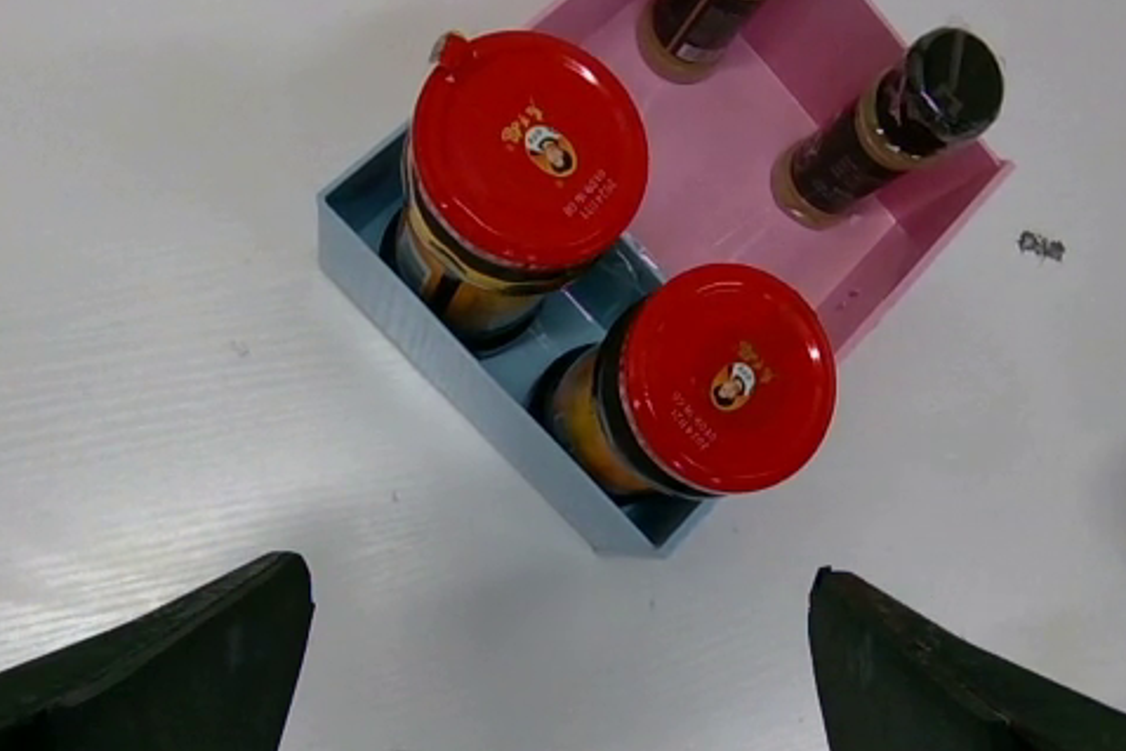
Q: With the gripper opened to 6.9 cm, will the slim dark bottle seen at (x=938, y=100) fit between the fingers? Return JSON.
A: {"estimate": true}
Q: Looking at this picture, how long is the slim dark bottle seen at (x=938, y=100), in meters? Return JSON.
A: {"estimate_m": 0.108}
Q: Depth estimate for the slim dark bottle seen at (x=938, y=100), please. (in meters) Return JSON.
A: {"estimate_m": 0.325}
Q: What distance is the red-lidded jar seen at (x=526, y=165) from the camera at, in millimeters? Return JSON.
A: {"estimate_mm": 245}
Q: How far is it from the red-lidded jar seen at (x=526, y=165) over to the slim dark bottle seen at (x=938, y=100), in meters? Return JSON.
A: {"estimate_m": 0.169}
